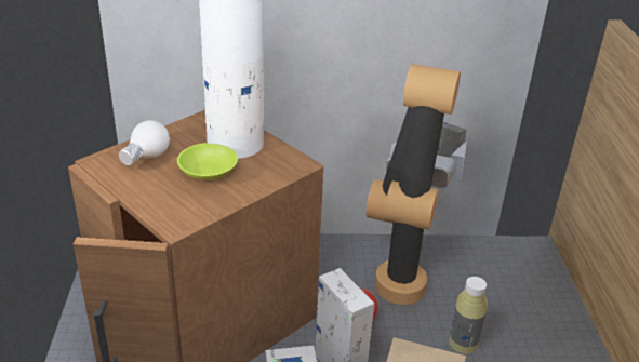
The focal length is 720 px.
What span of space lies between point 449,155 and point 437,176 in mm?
163

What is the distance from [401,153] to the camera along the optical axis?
1175mm

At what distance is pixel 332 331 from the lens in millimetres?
1089

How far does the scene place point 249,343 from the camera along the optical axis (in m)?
1.130

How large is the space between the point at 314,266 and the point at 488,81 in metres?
0.704

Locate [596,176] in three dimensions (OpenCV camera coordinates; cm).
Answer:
(46.9, -0.8, 125.6)

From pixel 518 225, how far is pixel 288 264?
1730 mm

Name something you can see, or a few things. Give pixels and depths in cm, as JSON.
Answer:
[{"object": "box", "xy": [343, 329], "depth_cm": 105.6}, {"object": "bowl", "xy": [207, 161], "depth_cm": 105.7}, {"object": "bottle", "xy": [469, 317], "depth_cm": 114.7}]

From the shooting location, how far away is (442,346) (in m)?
1.204

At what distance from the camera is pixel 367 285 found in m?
1.314

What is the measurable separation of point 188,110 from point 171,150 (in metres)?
0.571

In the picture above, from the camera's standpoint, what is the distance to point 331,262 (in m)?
1.363

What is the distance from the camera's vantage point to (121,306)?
956mm

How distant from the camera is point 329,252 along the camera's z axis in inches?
54.56

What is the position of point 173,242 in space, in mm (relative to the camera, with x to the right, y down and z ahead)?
(-187, 79, 907)
